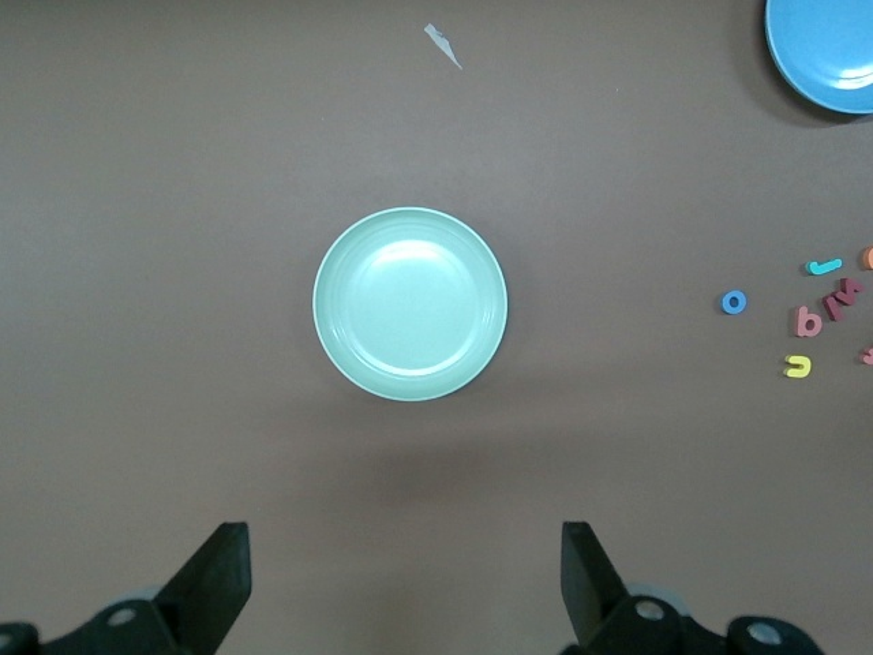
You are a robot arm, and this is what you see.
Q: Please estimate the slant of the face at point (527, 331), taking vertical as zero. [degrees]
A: 90
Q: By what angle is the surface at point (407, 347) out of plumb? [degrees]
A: 88
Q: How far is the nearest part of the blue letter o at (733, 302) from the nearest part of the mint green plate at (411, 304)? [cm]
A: 23.0
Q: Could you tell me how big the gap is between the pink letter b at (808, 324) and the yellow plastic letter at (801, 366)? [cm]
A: 2.1
